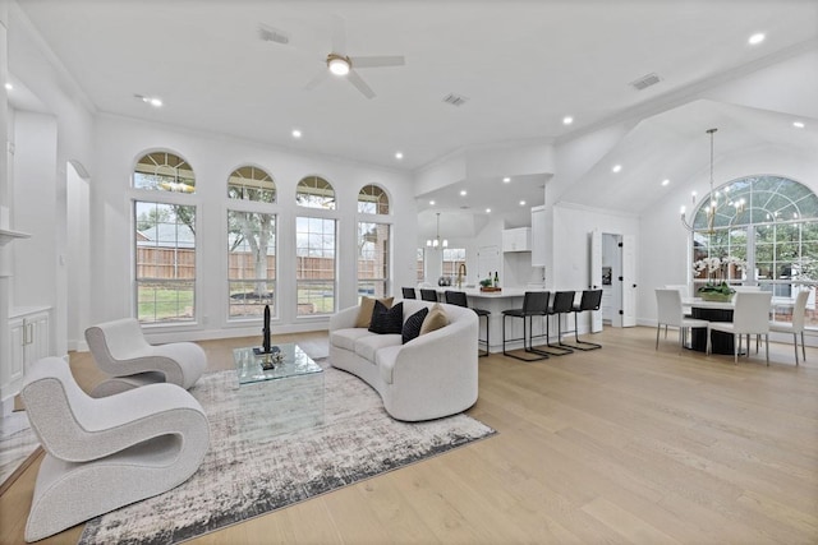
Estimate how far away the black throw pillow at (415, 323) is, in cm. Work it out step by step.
Edge pixels: (426, 306), (402, 343)
Actual size ~ 43.7 cm
Size in pixels = sqrt((426 - 402)**2 + (343 - 306)**2) = 44 px
Focal length ~ 350 px
Distance from the camera = focal length * actual size / size in pixels = 350 * 43.7 / 44 = 347.6 cm
